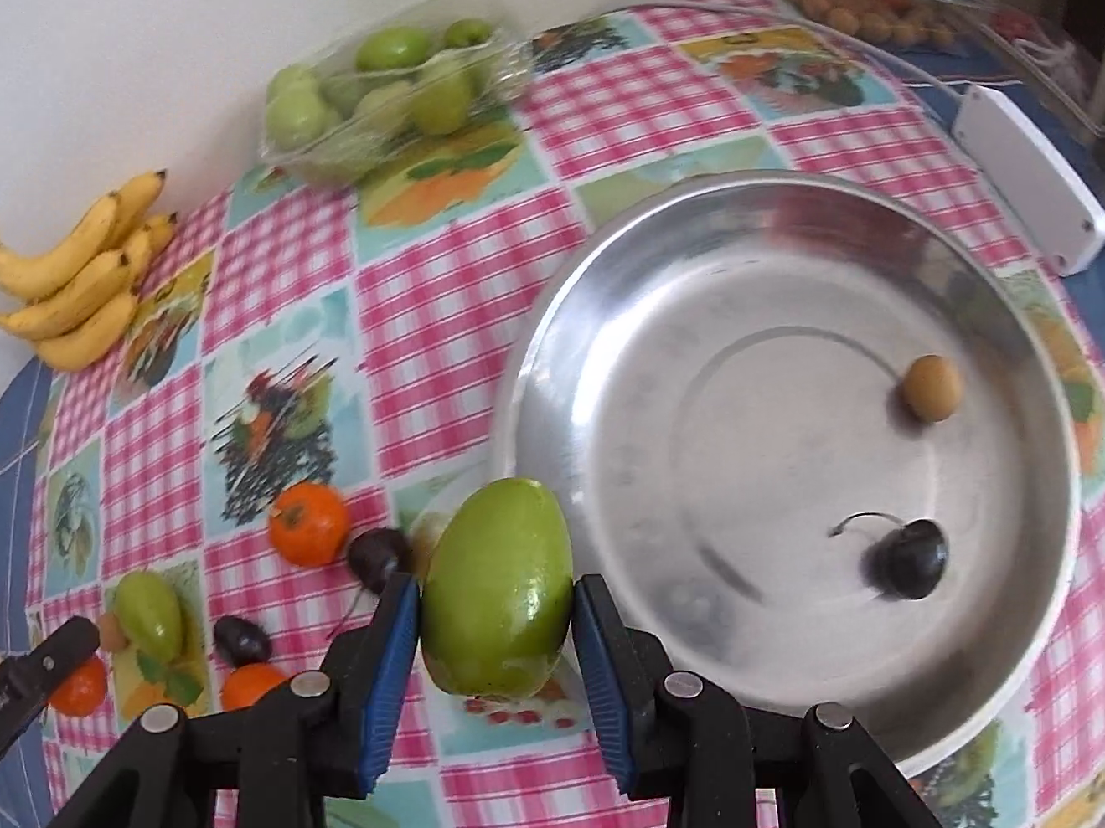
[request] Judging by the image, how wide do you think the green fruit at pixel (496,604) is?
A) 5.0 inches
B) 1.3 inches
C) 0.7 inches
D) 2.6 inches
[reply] B
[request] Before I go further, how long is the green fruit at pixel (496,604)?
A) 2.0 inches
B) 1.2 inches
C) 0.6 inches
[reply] A
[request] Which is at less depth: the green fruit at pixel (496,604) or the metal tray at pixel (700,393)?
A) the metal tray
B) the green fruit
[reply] B
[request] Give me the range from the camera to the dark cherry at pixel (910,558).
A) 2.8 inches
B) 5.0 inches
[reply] B
